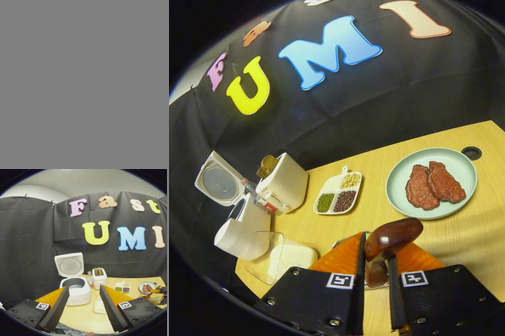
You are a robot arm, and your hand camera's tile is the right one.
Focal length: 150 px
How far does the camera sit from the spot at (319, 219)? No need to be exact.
approximately 459mm
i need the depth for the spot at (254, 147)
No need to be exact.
approximately 802mm
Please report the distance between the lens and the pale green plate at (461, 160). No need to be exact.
approximately 265mm
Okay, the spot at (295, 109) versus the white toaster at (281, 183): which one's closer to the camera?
the white toaster at (281, 183)
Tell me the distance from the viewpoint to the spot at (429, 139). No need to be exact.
approximately 416mm
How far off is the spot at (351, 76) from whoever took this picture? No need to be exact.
approximately 464mm
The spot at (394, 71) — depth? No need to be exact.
approximately 392mm
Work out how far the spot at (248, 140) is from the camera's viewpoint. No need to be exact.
approximately 769mm
